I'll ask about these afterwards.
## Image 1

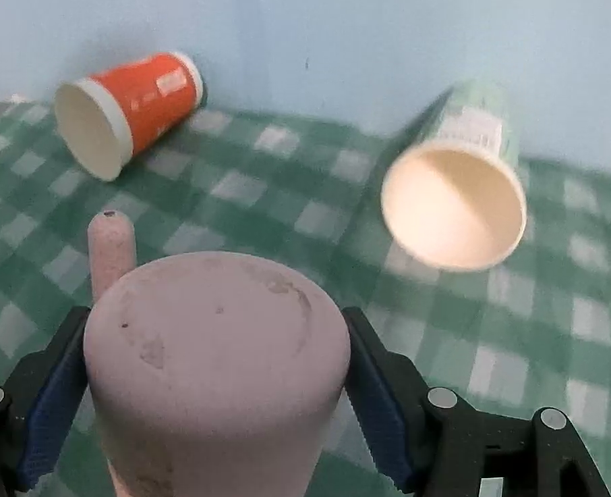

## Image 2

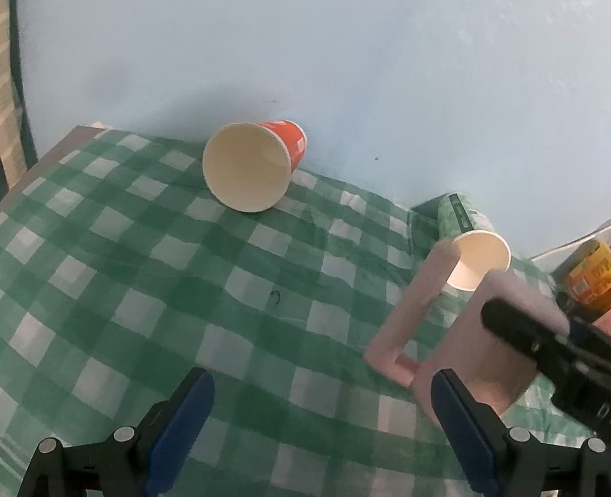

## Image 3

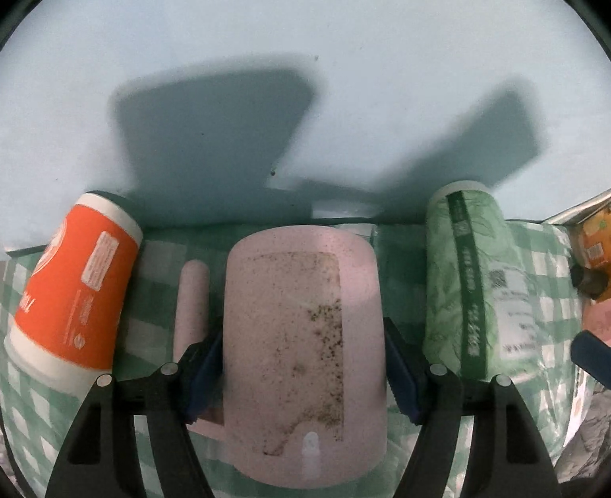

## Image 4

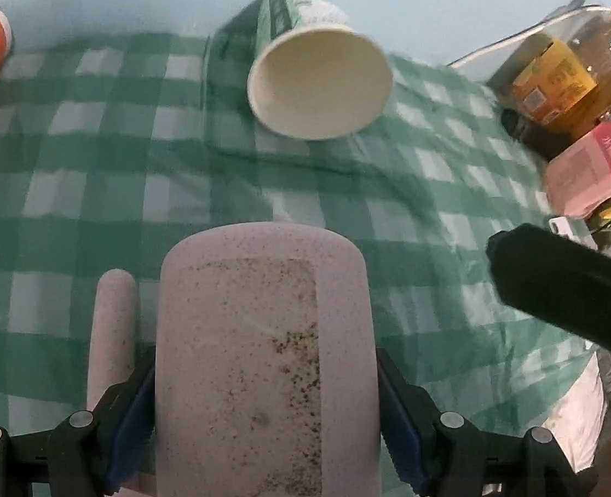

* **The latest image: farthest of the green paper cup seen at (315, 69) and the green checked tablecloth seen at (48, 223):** the green paper cup
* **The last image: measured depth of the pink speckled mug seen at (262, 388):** 7.5 cm
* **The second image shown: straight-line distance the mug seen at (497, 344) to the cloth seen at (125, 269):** 25.9 cm
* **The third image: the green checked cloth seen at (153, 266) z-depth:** 16.2 cm
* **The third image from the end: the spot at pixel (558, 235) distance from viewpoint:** 42.5 cm
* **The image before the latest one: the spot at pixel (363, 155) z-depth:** 10.5 cm
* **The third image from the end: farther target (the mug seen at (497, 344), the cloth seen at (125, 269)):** the cloth
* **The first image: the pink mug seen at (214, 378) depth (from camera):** 8.2 cm
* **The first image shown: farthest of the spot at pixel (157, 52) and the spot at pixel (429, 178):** the spot at pixel (157, 52)
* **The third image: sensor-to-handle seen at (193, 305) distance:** 12.4 cm
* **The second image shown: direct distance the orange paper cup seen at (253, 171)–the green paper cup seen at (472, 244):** 27.6 cm
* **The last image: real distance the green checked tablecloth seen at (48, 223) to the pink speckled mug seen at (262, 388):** 14.4 cm
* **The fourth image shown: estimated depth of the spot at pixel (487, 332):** 21.8 cm
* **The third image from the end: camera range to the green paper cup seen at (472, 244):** 34.6 cm
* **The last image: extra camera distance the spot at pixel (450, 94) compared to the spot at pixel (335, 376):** 25.5 cm
